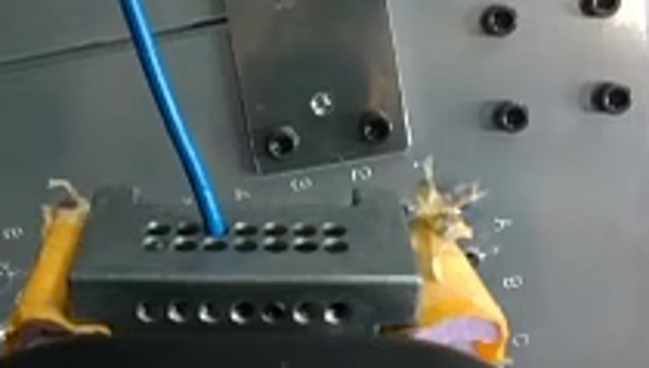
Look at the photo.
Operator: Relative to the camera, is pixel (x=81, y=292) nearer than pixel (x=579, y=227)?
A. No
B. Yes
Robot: B
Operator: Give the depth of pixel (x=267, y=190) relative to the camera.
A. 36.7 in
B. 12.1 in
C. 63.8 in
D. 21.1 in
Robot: B
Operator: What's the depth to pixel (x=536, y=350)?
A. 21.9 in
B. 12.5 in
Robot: B
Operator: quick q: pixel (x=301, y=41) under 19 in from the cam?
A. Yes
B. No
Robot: A
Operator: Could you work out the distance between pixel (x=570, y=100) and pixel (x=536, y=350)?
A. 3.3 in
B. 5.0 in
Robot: A
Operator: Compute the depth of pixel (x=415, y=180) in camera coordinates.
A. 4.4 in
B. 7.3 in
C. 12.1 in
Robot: C
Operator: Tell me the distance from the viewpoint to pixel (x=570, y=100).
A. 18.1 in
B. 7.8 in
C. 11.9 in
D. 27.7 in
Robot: C
